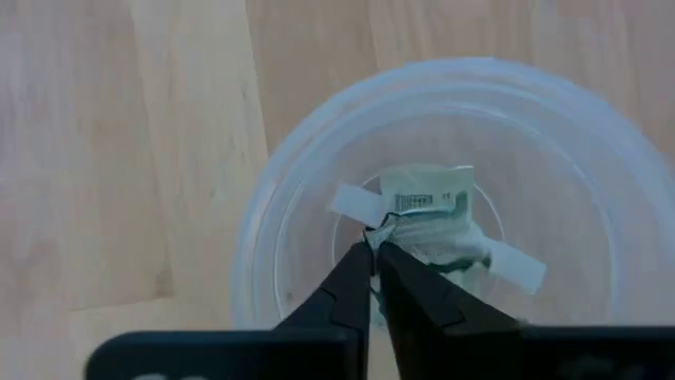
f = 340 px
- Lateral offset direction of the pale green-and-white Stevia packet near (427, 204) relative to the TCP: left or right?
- Right
